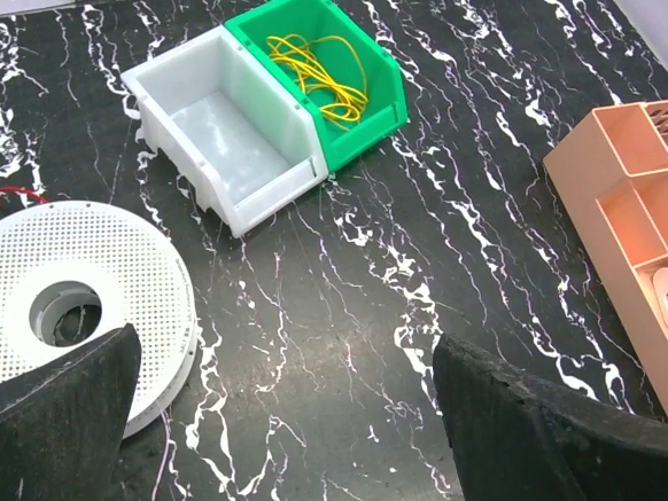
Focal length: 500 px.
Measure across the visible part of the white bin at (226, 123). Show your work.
Actual size ≈ 18.5 cm
Edges: (165, 53), (288, 201)
Apparent size = sqrt((288 - 165)^2 + (201 - 53)^2) = 192 px
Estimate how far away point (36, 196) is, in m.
0.49
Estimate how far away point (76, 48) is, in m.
0.56
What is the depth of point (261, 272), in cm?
49.1
